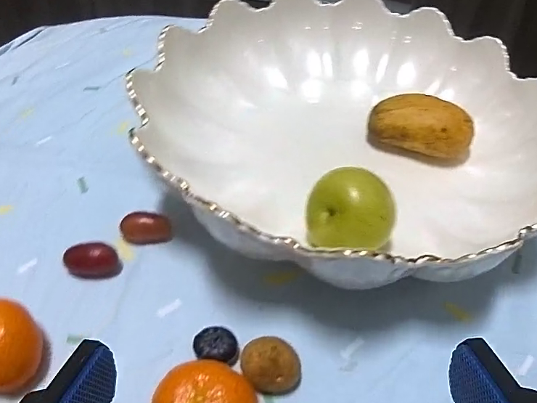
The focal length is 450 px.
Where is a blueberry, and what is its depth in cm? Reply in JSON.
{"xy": [215, 343], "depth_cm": 20.8}
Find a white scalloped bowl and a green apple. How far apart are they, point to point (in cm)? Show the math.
White scalloped bowl: pixel (267, 79), depth ≈ 35.0 cm
Green apple: pixel (349, 209), depth ≈ 21.9 cm
Offset in the image plane ≈ 11.7 cm
Depth offset = 35.0 - 21.9 = 13.1 cm
Straight-line distance = √(offset in the image plane² + depth offset²) = √(11.7² + 13.1²) = 17.6 cm
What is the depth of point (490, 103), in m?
0.307
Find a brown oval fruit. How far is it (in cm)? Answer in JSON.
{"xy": [420, 126], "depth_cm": 28.7}
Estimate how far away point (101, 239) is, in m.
0.256
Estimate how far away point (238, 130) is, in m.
0.317
